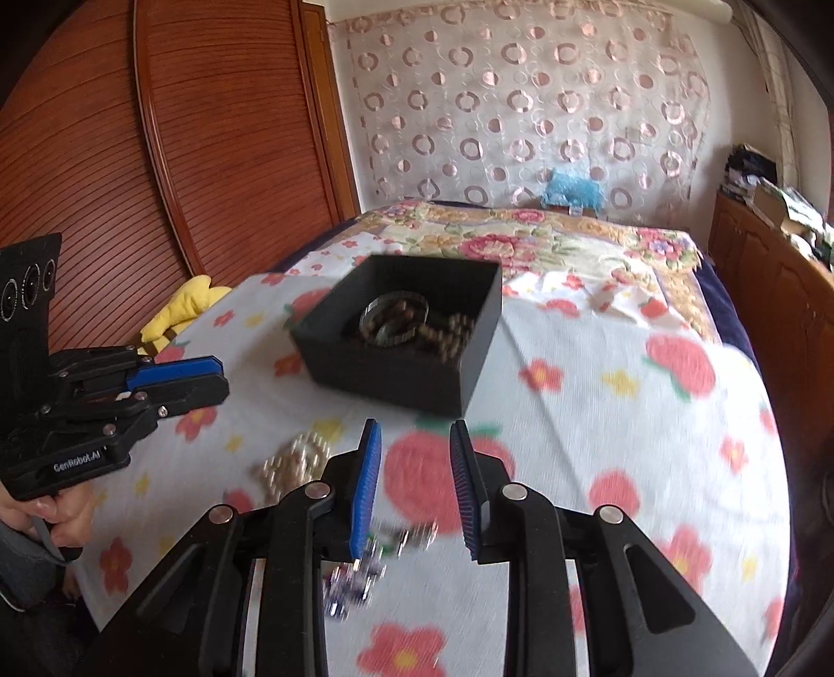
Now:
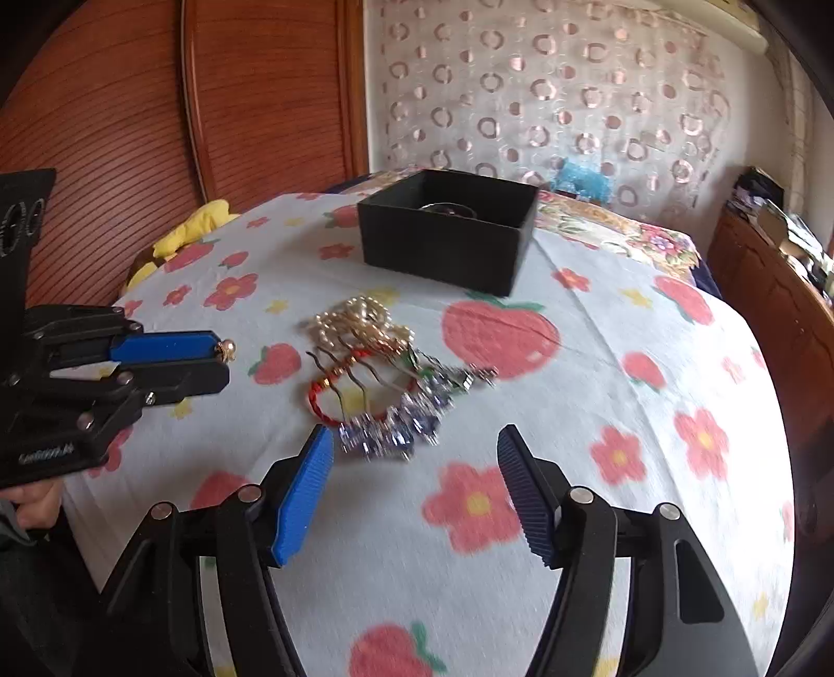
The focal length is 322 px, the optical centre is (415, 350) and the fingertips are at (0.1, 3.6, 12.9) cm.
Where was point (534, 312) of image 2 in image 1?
[490, 438]
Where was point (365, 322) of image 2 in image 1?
[305, 475]
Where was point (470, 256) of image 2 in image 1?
[412, 388]
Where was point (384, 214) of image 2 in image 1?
[317, 348]
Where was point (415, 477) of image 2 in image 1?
[350, 632]
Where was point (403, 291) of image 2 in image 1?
[349, 423]
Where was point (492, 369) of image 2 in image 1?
[431, 523]
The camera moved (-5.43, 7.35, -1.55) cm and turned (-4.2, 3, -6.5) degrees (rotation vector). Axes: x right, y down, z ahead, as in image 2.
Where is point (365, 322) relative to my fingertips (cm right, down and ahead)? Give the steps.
In image 1: (305, 475)
Lens distortion: too large to triangulate
Depth by eye ≈ 19.8 cm
Right of the camera = (x − centre x) × depth / focal length = (365 − 415) × 19.8 / 322 = -3.1 cm
Down from the camera = (y − centre y) × depth / focal length = (322 − 350) × 19.8 / 322 = -1.7 cm
From the fingertips = (right, down, depth) − fingertips = (-3.1, -1.7, 19.8) − (0.1, 3.6, 12.9) = (-3.2, -5.3, 6.9) cm
Would closing now pinch that exact spot? no
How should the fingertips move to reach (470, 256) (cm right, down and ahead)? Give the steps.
In image 1: (412, 388)
Lens distortion: small
Corrected for the turn = (412, 388) rotated by (4.2, -3, 6.5) degrees = (392, 363)
Parallax in y = 363 − 256 = 107 px
Pixels from centre = 363 − 350 = 13 px
Depth = (focal length × move down − pixels from centre × move ahead) / parallax = (322 × 7.35 − 13 × (-1.55)) / 107 = (2366.7 − (-20.15)) / 107 = 2386.85 / 107 = 22.3 cm
Right of the camera ≈ 4.0 cm
Down from the camera ≈ -6.8 cm
From the fingertips = (right, down, depth) − fingertips = (4.0, -6.8, 22.3) − (0.1, 3.6, 12.9) = (3.9, -10.4, 9.4) cm
Would closing now pinch that exact spot? no
